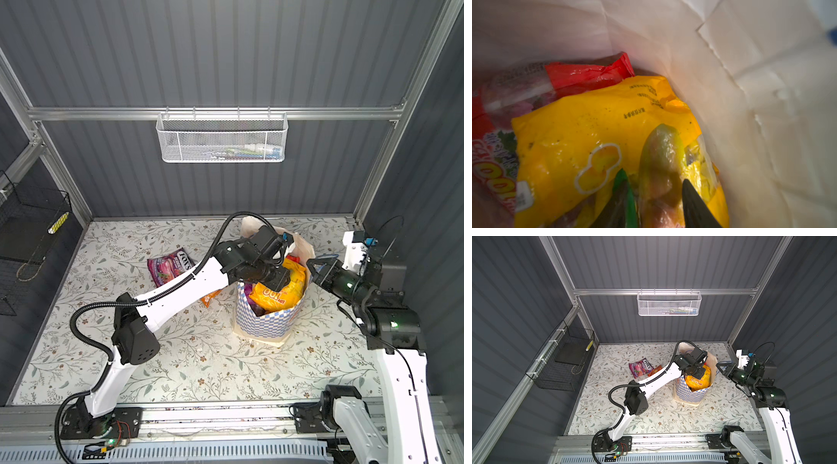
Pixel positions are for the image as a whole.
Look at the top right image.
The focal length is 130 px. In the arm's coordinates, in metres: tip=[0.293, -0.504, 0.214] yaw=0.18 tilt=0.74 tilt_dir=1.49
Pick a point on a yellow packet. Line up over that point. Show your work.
Yellow packet: pixel (590, 122)
Where the gripper would land: (653, 187)
Gap right in the picture ≈ -0.045 m
Gap up in the picture ≈ 0.042 m
Picture right, in the arm's axes = (cos(yaw), sin(yaw)) = (cos(0.18), sin(0.18)) = (0.984, 0.179)
Picture up, in the arm's axes = (-sin(yaw), cos(yaw)) = (-0.179, 0.984)
Move = gap right · picture right + gap up · picture up = -0.045 · (0.984, 0.179) + 0.042 · (-0.179, 0.984) = (-0.052, 0.033) m
New position = tip + move = (0.293, -0.504) + (-0.052, 0.033) = (0.241, -0.471) m
Length of the move = √((-0.052)² + 0.033²) = 0.062 m
Lined up to begin with (within 0.02 m)? 0.062 ≥ 0.02, so no
